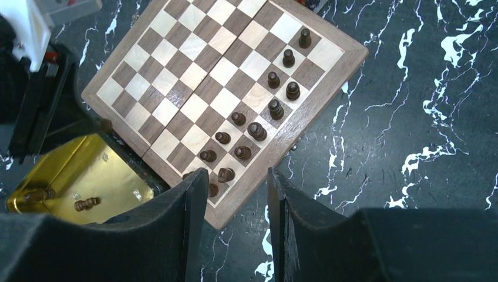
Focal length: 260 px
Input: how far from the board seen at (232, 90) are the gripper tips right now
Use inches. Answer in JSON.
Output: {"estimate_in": 7.8}
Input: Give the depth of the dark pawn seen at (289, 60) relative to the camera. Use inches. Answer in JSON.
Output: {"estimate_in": 11.9}
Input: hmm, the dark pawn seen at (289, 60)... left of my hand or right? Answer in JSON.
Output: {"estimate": "right"}
